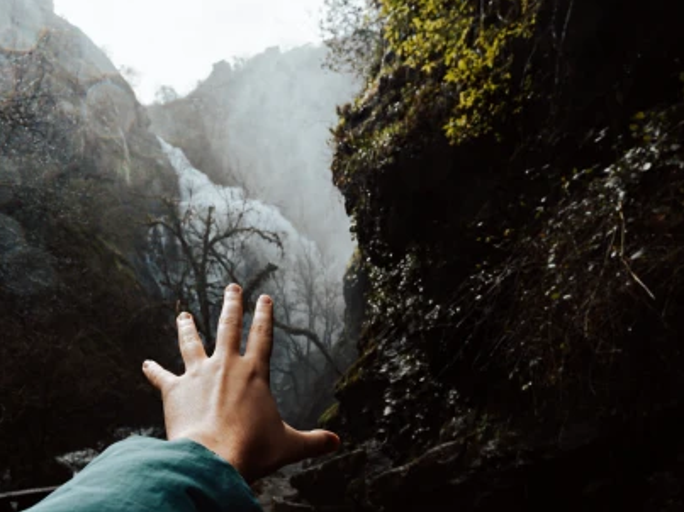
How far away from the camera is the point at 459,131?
26.0ft

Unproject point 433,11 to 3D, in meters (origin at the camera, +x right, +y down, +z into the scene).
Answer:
(0.95, -2.77, 7.09)

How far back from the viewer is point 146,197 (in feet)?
81.1

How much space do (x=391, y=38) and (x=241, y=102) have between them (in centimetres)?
4975

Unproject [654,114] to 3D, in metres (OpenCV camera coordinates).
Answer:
(2.71, -1.21, 5.77)

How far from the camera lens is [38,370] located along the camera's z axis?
13.5 metres

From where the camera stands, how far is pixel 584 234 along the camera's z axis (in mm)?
5670

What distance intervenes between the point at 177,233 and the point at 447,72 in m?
13.6

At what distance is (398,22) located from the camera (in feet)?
24.8

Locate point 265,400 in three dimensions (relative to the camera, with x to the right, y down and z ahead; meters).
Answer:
(-0.16, 0.30, 1.08)

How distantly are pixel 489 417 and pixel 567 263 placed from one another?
219 centimetres

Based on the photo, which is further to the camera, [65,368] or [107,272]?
[107,272]

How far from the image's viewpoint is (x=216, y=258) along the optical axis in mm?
20611

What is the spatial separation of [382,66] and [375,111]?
82cm

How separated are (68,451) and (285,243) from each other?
26.2 meters

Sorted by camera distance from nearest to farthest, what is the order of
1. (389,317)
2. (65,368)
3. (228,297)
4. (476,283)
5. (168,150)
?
(228,297) < (476,283) < (389,317) < (65,368) < (168,150)

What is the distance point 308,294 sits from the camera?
33337 mm

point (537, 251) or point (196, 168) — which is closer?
point (537, 251)

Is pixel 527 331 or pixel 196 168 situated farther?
pixel 196 168

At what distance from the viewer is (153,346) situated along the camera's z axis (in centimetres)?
1856

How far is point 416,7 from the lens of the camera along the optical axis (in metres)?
7.43

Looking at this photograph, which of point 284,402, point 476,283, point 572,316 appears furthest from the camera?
point 284,402

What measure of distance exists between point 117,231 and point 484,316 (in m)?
19.5
